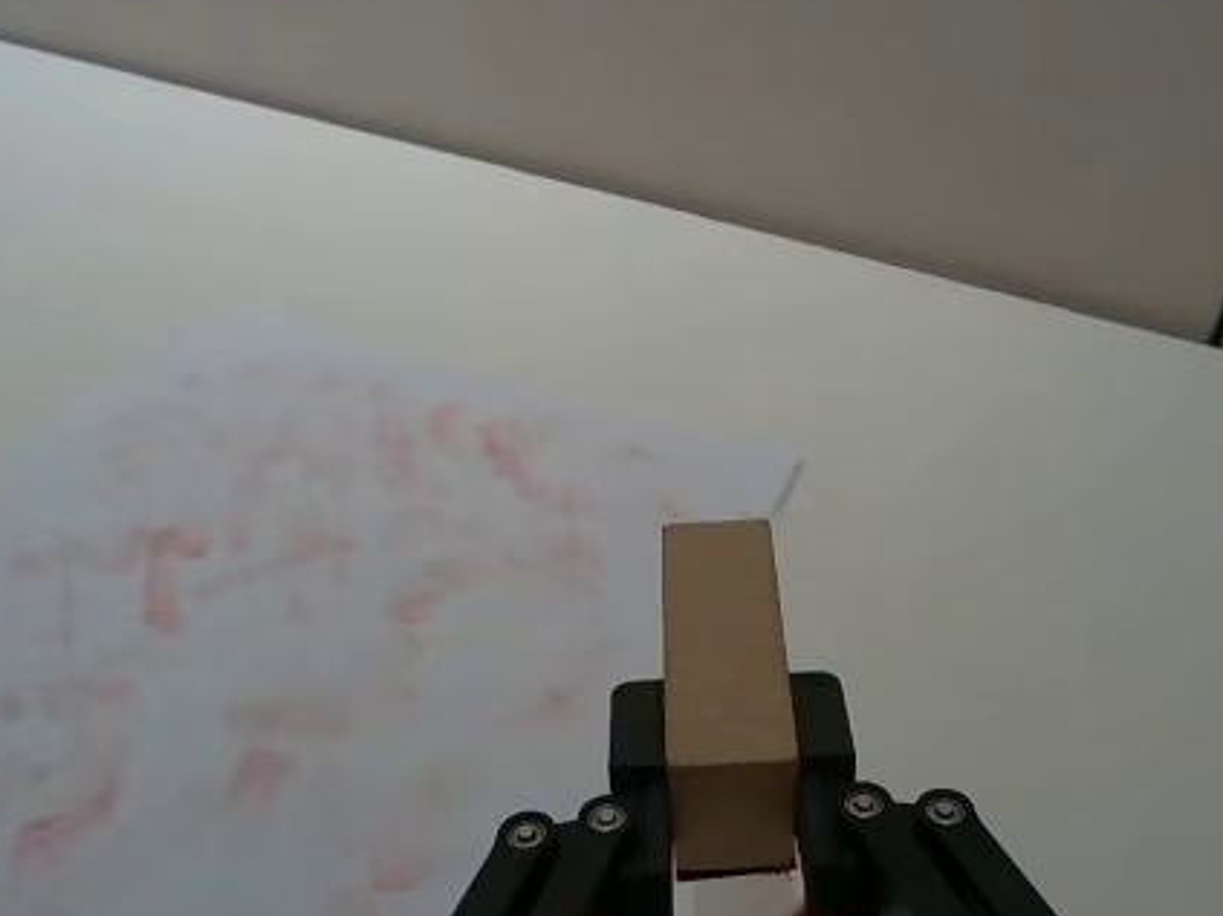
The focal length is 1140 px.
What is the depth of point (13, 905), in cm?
21.3
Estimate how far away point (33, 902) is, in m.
0.21
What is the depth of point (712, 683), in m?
0.16
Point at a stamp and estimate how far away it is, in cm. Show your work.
Position in the image: (732, 660)
Opposite edges: (722, 521), (736, 867)
Span in pixels = √((736 − 722)² + (867 − 521)²) = 346 px
True span ≈ 5.0 cm
Depth = focal length × true span ÷ span in pixels = 1140 × 5.0 ÷ 346 = 16.5 cm
